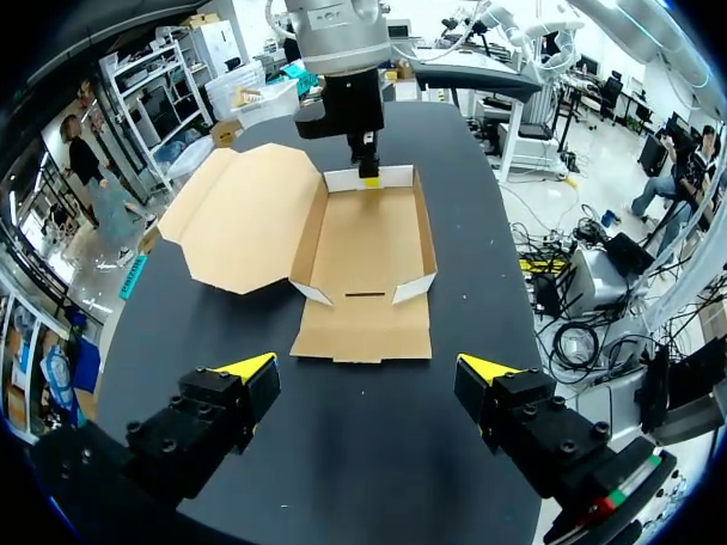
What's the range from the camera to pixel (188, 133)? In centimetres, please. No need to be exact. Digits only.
237
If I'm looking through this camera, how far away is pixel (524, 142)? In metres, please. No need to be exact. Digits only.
1.28
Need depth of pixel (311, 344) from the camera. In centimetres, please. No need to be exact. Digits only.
25
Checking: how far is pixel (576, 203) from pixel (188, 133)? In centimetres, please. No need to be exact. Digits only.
425
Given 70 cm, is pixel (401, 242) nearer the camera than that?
yes
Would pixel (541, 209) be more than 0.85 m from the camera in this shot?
yes
